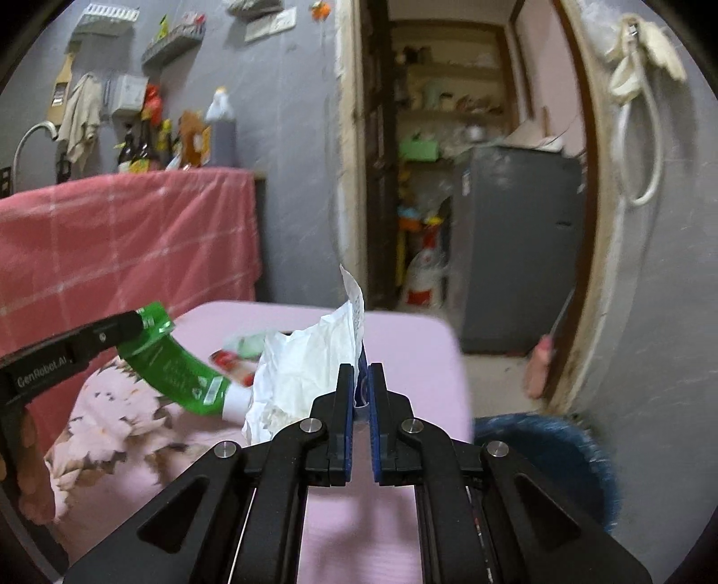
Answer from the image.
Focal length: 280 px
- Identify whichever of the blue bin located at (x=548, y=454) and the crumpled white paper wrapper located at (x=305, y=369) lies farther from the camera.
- Probably the blue bin.
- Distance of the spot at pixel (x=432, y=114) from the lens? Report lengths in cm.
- 152.4 cm from the camera.
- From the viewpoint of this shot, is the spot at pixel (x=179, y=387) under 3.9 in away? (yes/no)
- no
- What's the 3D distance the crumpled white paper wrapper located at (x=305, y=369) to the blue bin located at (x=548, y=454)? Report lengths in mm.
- ~397 mm
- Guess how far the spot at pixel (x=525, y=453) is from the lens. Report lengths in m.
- The spot at pixel (x=525, y=453) sits about 0.316 m away.
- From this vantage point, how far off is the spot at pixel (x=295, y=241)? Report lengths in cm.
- The depth is 71.6 cm.
